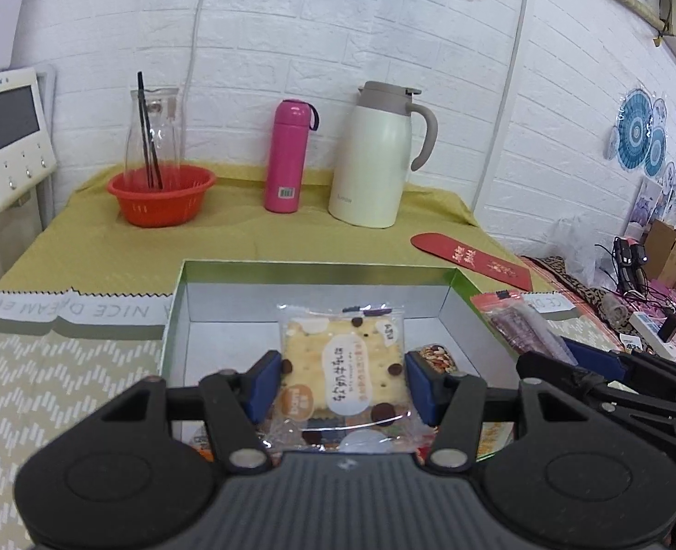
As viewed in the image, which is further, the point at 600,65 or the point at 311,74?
the point at 600,65

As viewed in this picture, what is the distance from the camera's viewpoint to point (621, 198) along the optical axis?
3.080 ft

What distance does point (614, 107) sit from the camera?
72.8 cm

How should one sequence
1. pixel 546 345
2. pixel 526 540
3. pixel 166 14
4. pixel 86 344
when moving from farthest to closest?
pixel 166 14 > pixel 86 344 > pixel 546 345 > pixel 526 540

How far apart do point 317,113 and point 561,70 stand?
0.672 m

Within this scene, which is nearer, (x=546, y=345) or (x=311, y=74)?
(x=546, y=345)

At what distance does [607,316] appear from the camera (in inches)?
26.18

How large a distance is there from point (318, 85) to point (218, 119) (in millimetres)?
194

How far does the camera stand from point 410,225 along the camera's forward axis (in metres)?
0.656

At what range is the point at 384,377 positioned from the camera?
0.139 metres

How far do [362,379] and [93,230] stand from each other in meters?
0.492

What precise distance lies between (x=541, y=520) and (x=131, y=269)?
437 millimetres

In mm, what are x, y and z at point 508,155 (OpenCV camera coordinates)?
(419, -296, 739)

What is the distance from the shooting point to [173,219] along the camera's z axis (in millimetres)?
473

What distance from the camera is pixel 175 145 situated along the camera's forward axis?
469 mm

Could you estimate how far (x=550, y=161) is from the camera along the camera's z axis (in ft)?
2.559

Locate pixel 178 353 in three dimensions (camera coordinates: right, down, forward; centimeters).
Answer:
(-12.1, 5.9, 23.5)
